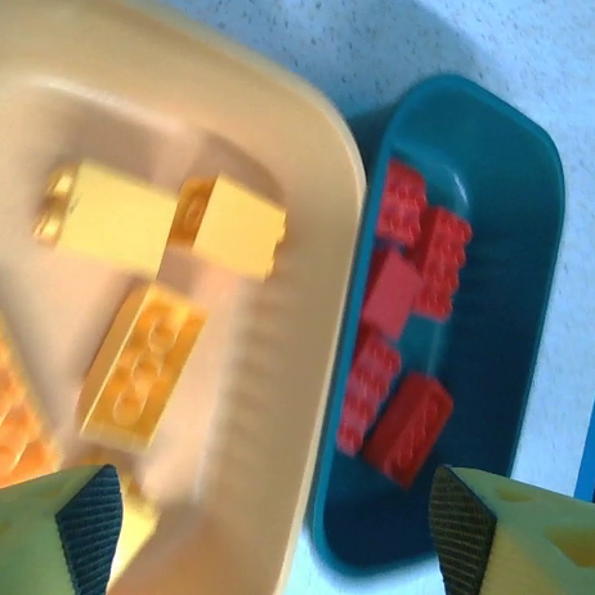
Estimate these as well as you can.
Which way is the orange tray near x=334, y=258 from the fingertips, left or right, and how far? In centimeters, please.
right: 2.4cm
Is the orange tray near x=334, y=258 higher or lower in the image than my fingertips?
higher
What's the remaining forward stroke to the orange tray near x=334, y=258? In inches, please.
5.3in
